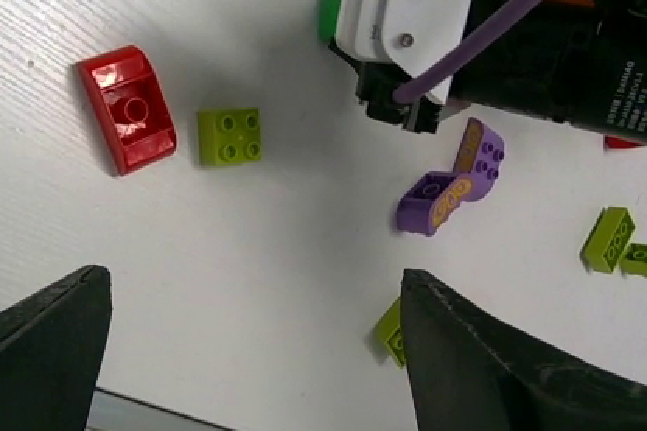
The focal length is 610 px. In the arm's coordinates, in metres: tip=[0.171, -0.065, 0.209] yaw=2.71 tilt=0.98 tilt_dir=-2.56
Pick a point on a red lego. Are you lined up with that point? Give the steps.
Red lego: pixel (118, 78)
Going straight down, the gripper lands at: (24, 215)
Error right in the picture ≈ 0.044 m
Error up in the picture ≈ 0.069 m
Picture right, in the arm's axes = (cos(yaw), sin(yaw)) = (cos(2.71), sin(2.71)) = (-0.908, 0.418)
Picture up, in the arm's axes = (-sin(yaw), cos(yaw)) = (-0.418, -0.908)
Move = error right · picture right + error up · picture up = 0.044 · (-0.908, 0.418) + 0.069 · (-0.418, -0.908) = (-0.069, -0.044) m
Goal = tip + move = (0.171, -0.065) + (-0.069, -0.044) = (0.102, -0.109) m
Distance to move = √((-0.069)² + (-0.044)²) = 0.082 m
Lined up (within 0.02 m)? 0.082 ≥ 0.02, so no
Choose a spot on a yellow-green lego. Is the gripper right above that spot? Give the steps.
Yellow-green lego: pixel (232, 129)
Going straight down, the gripper lands at: (24, 215)
Error right in the picture ≈ 0.110 m
Error up in the picture ≈ 0.044 m
Picture right, in the arm's axes = (cos(yaw), sin(yaw)) = (cos(2.71), sin(2.71)) = (-0.908, 0.418)
Picture up, in the arm's axes = (-sin(yaw), cos(yaw)) = (-0.418, -0.908)
Move = error right · picture right + error up · picture up = 0.110 · (-0.908, 0.418) + 0.044 · (-0.418, -0.908) = (-0.118, 0.006) m
Goal = tip + move = (0.171, -0.065) + (-0.118, 0.006) = (0.053, -0.059) m
Distance to move = √((-0.118)² + 0.006²) = 0.118 m
Lined up (within 0.02 m)? 0.118 ≥ 0.02, so no
